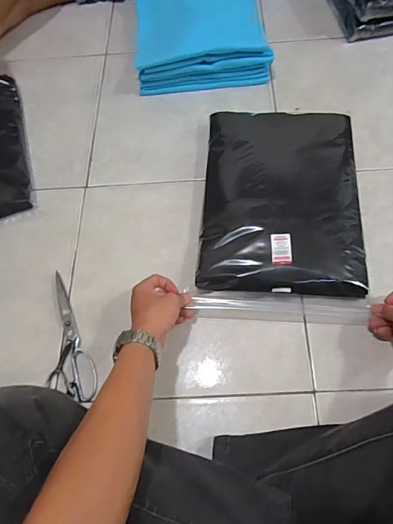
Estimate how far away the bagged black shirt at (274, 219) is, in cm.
68.7
